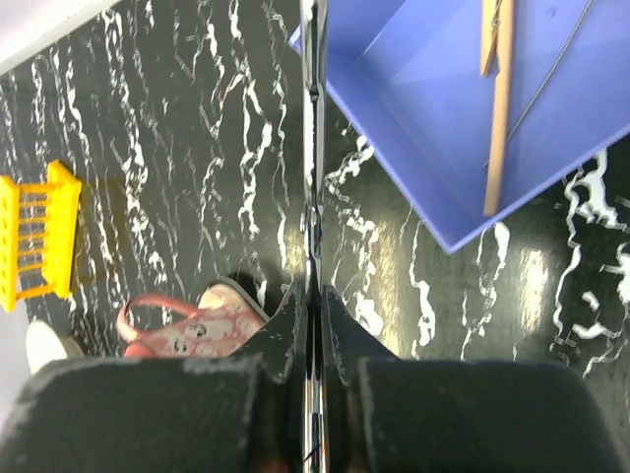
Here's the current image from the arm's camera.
[request] distance camera the spot at pixel x=246, y=24
Measure in cm.
[reply] 35.7
[request] I need to know which is nearer the camera, the spot at pixel x=608, y=246 or the spot at pixel x=204, y=69.
[reply] spot at pixel x=608, y=246
[request] When you look at this picture and think about how far things are from the camera, which would you say is nearer, the spot at pixel x=487, y=88 or the spot at pixel x=343, y=148?
[reply] spot at pixel x=487, y=88
[request] Where along the depth axis is the spot at pixel x=398, y=241, counting from the camera (cm)?
[reply] 31.1
[request] Give the depth of the spot at pixel x=273, y=273 relative to the camera. Measure in cm.
[reply] 39.5
[request] Judging from the image, how far is the spot at pixel x=273, y=273 from the spot at pixel x=608, y=246 (cm)?
[reply] 27.8
[request] How far is the spot at pixel x=343, y=148 from the spot at pixel x=204, y=69 (cm)?
[reply] 18.8
[request] Estimate the true distance between the spot at pixel x=487, y=88 and the spot at pixel x=398, y=241. Measure in cm.
[reply] 12.6
